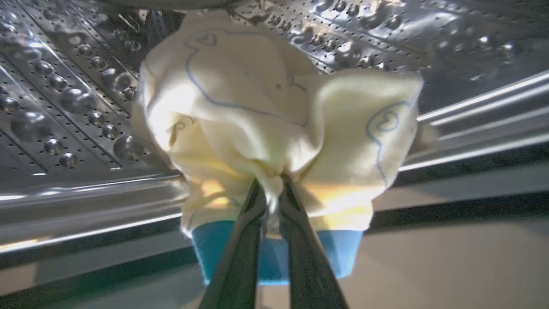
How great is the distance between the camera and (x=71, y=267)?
106mm

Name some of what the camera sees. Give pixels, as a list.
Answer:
- bunched cream-yellow garment (266, 111)

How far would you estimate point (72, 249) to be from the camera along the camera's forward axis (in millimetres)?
109

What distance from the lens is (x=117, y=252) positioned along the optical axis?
0.12m

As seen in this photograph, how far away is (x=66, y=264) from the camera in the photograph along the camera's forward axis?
106mm

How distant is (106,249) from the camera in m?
0.12
